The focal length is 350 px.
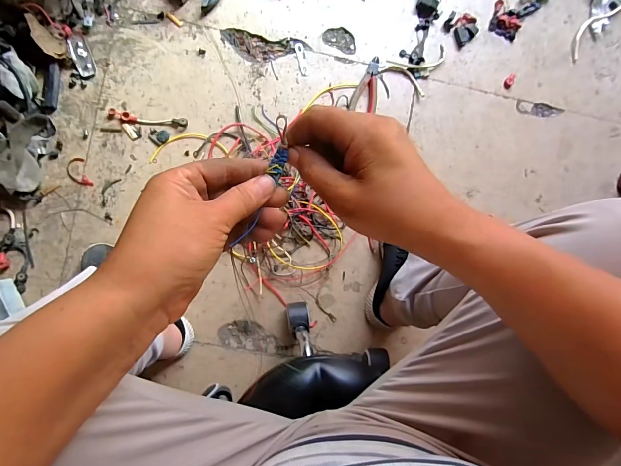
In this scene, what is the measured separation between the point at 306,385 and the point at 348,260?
26.8cm

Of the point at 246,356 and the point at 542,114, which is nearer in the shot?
the point at 246,356

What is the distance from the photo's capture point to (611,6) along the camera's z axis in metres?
0.786

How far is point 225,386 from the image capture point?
0.637m

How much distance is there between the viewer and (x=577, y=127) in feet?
2.545

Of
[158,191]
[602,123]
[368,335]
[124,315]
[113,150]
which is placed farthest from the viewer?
[602,123]

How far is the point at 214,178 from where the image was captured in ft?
0.779

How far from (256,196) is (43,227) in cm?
58.0

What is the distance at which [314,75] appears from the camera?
0.689 metres

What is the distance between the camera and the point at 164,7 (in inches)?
25.14

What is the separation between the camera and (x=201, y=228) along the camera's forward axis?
0.633ft

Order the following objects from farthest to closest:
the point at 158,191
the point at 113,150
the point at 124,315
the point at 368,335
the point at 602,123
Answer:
the point at 602,123 → the point at 368,335 → the point at 113,150 → the point at 158,191 → the point at 124,315

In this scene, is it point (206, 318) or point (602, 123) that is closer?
point (206, 318)

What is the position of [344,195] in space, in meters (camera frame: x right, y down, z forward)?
(0.021, -0.024, 0.225)

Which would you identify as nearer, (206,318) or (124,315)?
(124,315)

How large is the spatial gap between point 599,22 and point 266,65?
0.709 metres

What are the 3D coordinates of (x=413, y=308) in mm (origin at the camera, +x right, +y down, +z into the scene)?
(157, 117, 560)

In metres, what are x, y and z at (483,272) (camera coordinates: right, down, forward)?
(0.104, 0.024, 0.224)

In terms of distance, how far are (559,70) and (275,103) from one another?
60.6cm

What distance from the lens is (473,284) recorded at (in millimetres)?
235

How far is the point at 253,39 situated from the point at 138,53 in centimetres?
22.1

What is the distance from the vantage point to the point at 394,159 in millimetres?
218

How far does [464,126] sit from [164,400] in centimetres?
71.7
